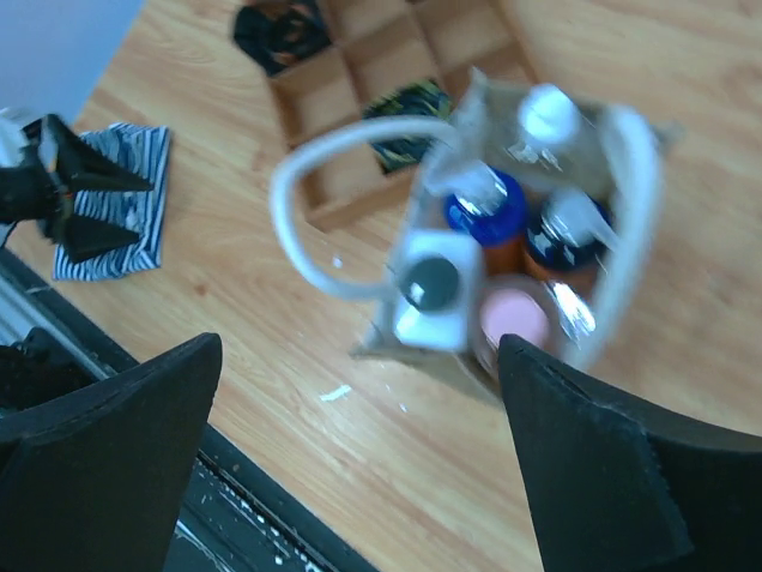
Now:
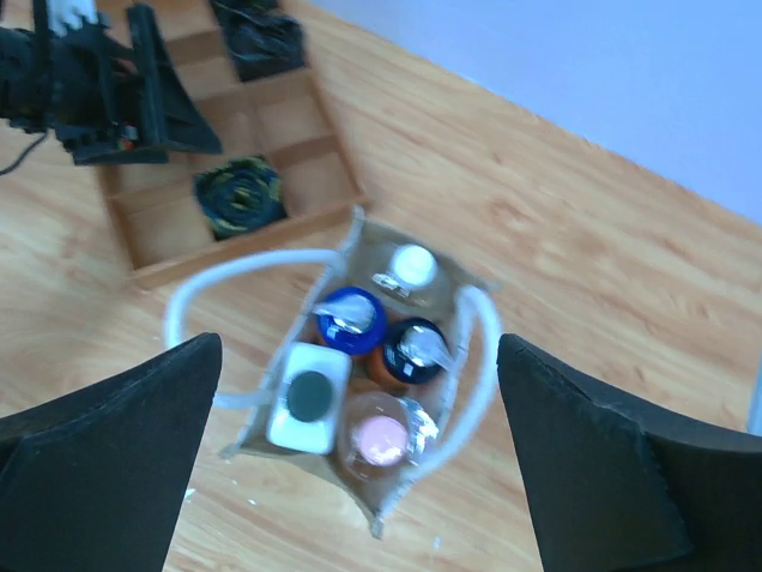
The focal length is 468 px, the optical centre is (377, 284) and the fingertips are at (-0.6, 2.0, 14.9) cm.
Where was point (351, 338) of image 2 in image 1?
[481, 222]
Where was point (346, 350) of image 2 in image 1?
[476, 236]
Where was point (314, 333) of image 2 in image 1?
[437, 219]
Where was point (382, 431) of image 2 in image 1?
[514, 317]
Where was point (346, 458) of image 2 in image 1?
[483, 356]
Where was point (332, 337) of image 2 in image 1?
[457, 221]
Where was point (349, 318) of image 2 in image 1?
[472, 197]
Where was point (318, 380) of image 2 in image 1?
[441, 266]
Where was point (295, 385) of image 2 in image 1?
[416, 272]
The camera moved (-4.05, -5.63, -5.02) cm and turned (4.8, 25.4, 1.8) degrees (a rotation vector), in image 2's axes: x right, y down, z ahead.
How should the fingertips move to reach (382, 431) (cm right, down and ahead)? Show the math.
Match in image 1: (514, 317)
Lens distortion: small
With the camera's turn undone = (514, 317) rotated by (-4.8, -25.4, -1.8) degrees = (304, 355)
Parallax in x = 304 − 382 = -78 px
Pixels from centre = 304 − 377 = -73 px
Depth = (focal length × move right − pixels from centre × move ahead) ÷ parallax = (468 × (-4.05) − (-73) × (-5.02)) ÷ (-78) = (-1895.4 − 366.46) ÷ (-78) = -2261.86 ÷ (-78) = 29.0 cm
Right of the camera = (x − centre x) × depth ÷ focal length = (382 − 377) × 29.0 ÷ 468 = 0.3 cm
Down from the camera = (y − centre y) × depth ÷ focal length = (431 − 284) × 29.0 ÷ 468 = 9.1 cm
From the fingertips = (right, down, depth) − fingertips = (0.3, 9.1, 29.0) − (-0.6, 2.0, 14.9) = (0.9, 7.1, 14.1) cm
If I closed now, would that point be between the fingertips? no
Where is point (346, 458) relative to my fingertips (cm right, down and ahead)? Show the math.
Match in image 1: (483, 356)
Lens distortion: small
With the camera's turn undone = (483, 356) rotated by (-4.8, -25.4, -1.8) degrees = (275, 397)
Parallax in x = 275 − 346 = -71 px
Pixels from centre = 275 − 377 = -102 px
Depth = (focal length × move right − pixels from centre × move ahead) ÷ parallax = (468 × (-4.05) − (-102) × (-5.02)) ÷ (-71) = (-1895.4 − 512.04) ÷ (-71) = -2407.44 ÷ (-71) = 33.9 cm
Right of the camera = (x − centre x) × depth ÷ focal length = (346 − 377) × 33.9 ÷ 468 = -2.2 cm
Down from the camera = (y − centre y) × depth ÷ focal length = (458 − 284) × 33.9 ÷ 468 = 12.6 cm
From the fingertips = (right, down, depth) − fingertips = (-2.2, 12.6, 33.9) − (-0.6, 2.0, 14.9) = (-1.6, 10.6, 19.0) cm
If I closed now, would that point be between the fingertips? no
